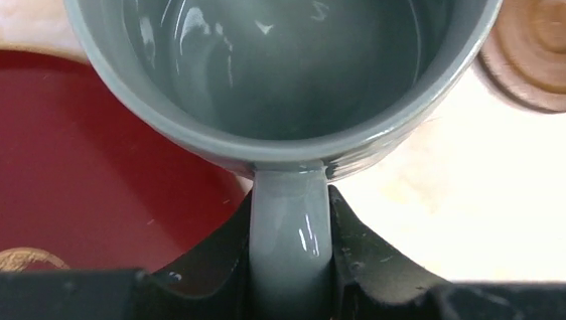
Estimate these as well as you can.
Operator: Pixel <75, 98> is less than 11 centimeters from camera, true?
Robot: no
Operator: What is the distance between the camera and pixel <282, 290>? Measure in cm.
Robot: ~9.2 centimeters
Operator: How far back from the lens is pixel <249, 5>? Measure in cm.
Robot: ~12.8 centimeters
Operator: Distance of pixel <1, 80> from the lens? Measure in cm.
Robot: ~25.0 centimeters
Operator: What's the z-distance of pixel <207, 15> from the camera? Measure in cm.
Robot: ~12.8 centimeters
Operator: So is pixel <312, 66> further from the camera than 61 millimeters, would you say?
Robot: yes
